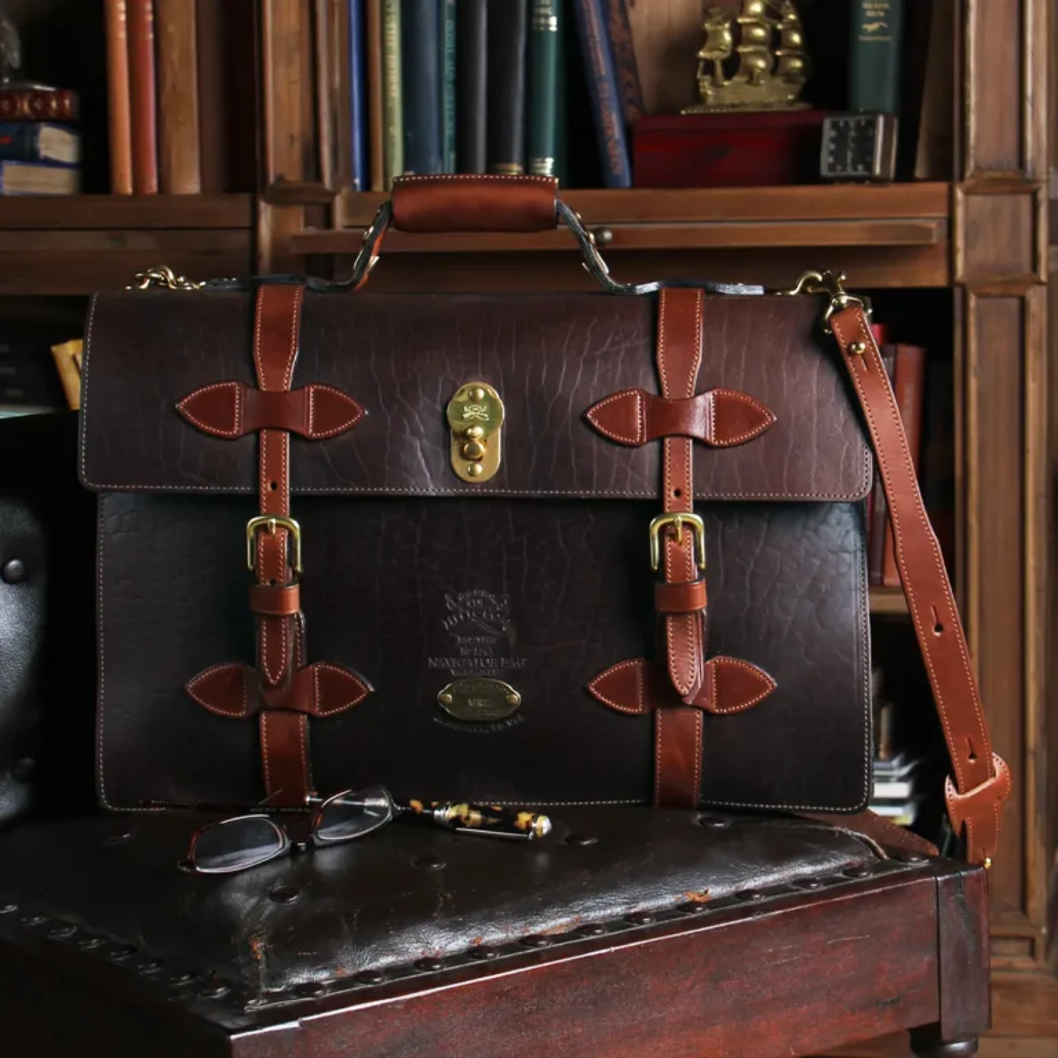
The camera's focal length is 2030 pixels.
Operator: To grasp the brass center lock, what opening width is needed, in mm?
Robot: 30 millimetres
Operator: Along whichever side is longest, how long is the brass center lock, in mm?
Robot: 59 millimetres
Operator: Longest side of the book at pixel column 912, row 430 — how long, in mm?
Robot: 192 millimetres
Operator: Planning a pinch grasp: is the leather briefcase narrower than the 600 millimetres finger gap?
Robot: yes
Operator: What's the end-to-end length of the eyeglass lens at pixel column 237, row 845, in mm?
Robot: 48 millimetres
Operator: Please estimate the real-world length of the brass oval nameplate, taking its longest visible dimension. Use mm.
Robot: 49 millimetres
